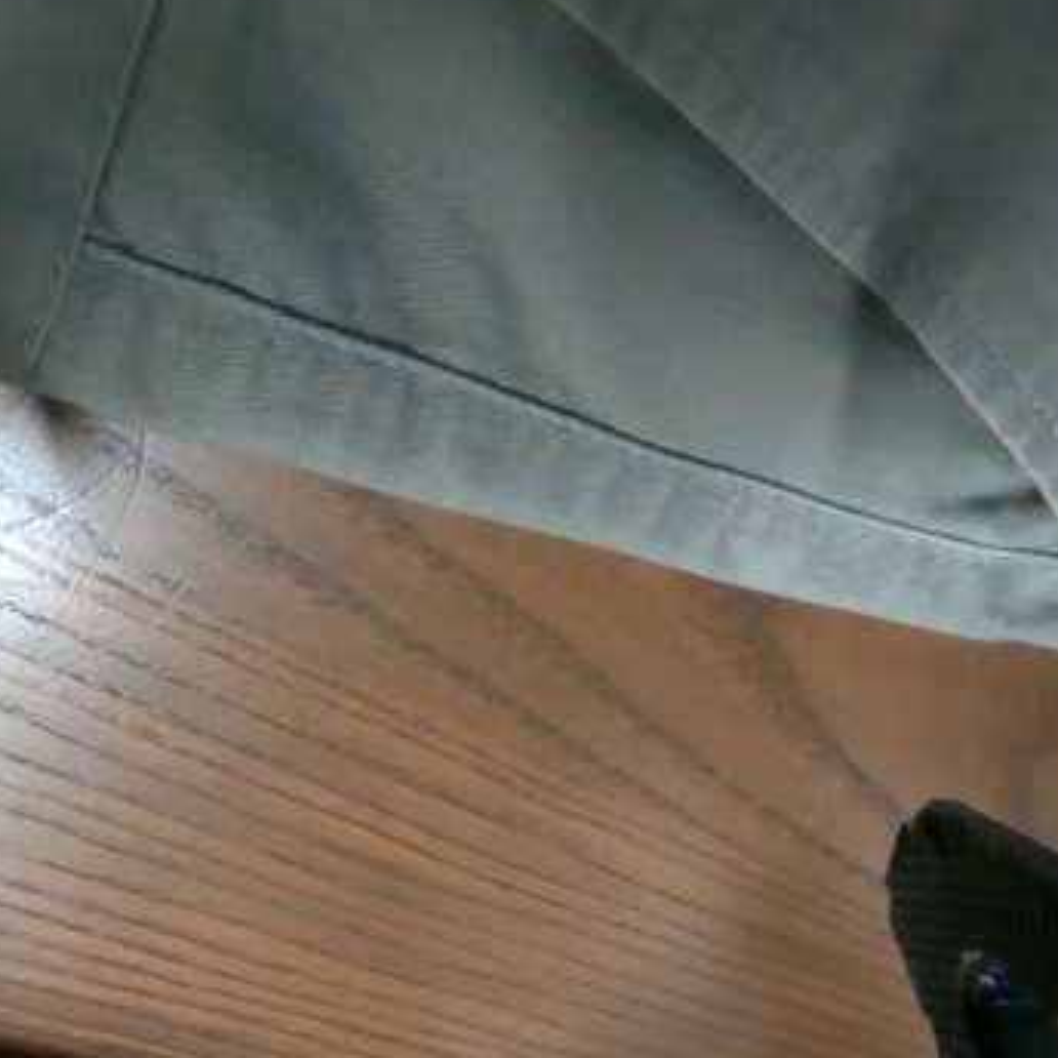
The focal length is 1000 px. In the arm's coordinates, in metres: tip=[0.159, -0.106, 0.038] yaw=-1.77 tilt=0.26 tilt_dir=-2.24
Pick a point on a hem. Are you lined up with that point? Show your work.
Hem: pixel (668, 441)
Spot straight below the gripper: (335, 556)
Offset right in the picture ≈ 0.045 m
Offset up in the picture ≈ 0.015 m
Picture right, in the arm's axes = (cos(yaw), sin(yaw)) = (cos(-1.77), sin(-1.77)) = (-0.198, -0.980)
Picture up, in the arm's axes = (-sin(yaw), cos(yaw)) = (0.980, -0.198)
Move = offset right × picture right + offset up × picture up = 0.045 × (-0.198, -0.980) + 0.015 × (0.980, -0.198) = (0.006, -0.047) m
Goal = tip + move = (0.159, -0.106) + (0.006, -0.047) = (0.165, -0.153) m
Distance to move = √(0.006² + (-0.047)²) = 0.047 m
Lined up (within 0.02 m)? 0.047 ≥ 0.02, so no
